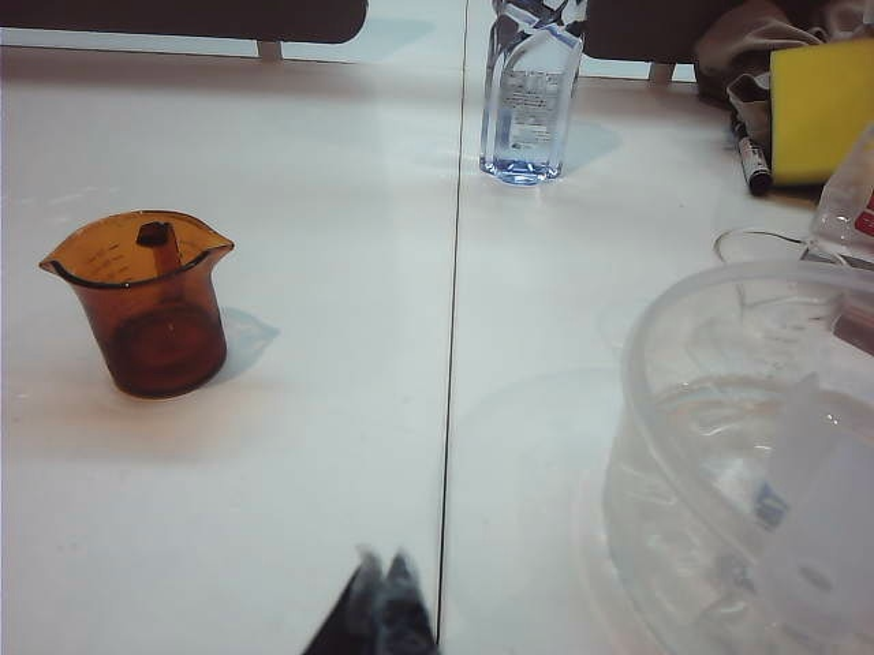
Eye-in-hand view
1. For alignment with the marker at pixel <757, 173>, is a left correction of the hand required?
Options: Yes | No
No
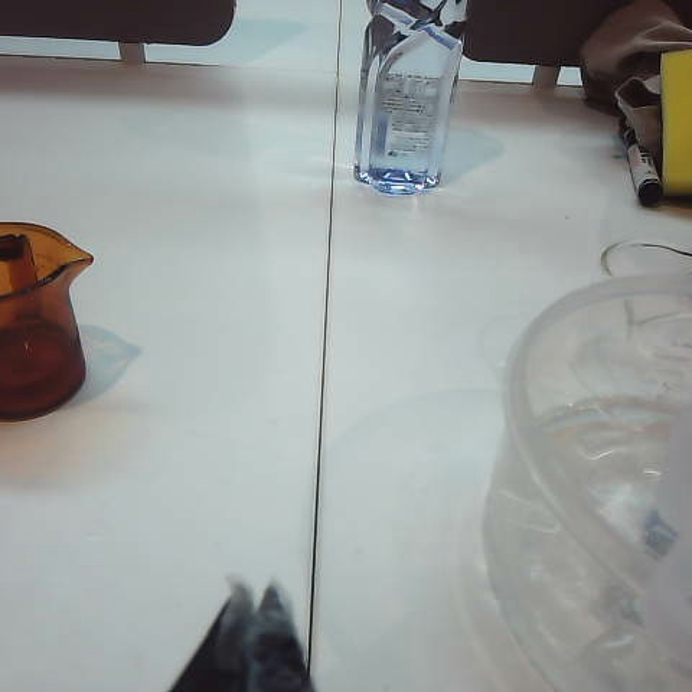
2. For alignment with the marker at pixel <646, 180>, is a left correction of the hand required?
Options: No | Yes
No
